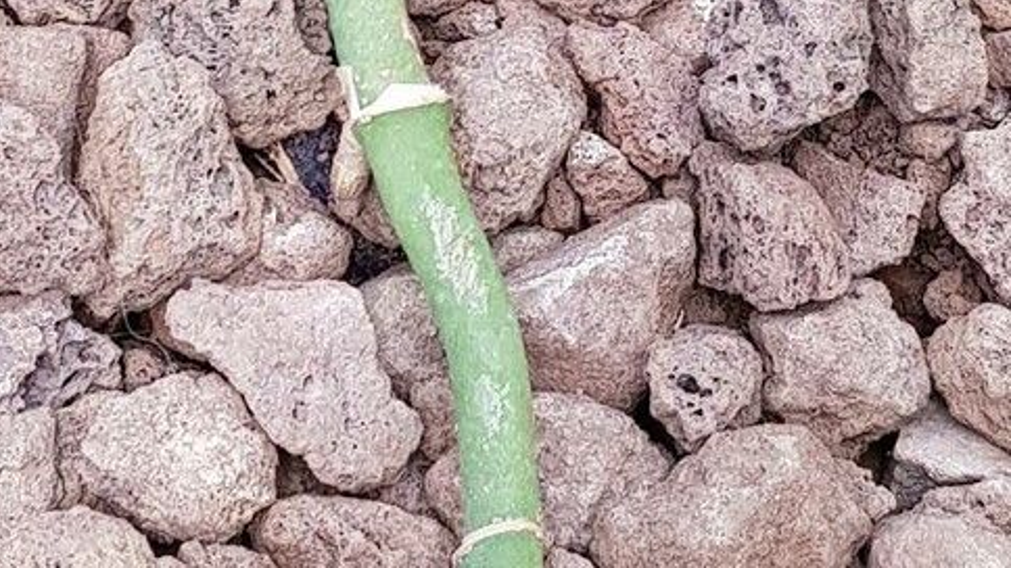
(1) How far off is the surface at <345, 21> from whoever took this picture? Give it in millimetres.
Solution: around 434 millimetres
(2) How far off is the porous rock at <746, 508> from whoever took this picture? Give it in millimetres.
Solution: around 413 millimetres
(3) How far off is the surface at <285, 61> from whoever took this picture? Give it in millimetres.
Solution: around 442 millimetres
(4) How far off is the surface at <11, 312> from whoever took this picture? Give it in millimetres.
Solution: around 425 millimetres
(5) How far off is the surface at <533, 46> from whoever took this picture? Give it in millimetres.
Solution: around 451 millimetres
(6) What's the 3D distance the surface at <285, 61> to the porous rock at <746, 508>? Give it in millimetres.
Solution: around 98 millimetres
